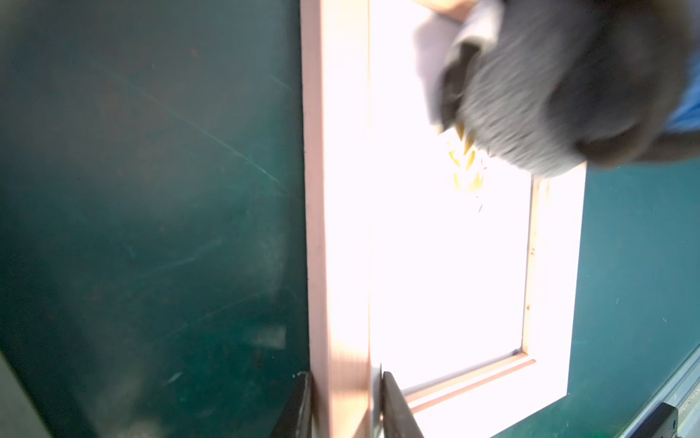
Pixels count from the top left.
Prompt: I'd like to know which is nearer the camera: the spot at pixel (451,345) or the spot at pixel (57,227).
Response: The spot at pixel (57,227), I think.

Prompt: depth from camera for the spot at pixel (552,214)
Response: Roughly 14 cm from the viewpoint.

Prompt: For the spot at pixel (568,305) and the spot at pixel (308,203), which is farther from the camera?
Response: The spot at pixel (568,305) is the farther one.

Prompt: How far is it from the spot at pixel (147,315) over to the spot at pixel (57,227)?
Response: About 3 cm, straight-line.

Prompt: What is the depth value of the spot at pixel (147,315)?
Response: Roughly 8 cm from the viewpoint.

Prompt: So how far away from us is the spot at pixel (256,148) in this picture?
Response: I'd estimate 8 cm.

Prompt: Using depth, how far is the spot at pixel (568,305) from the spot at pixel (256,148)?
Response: Estimated: 20 cm.

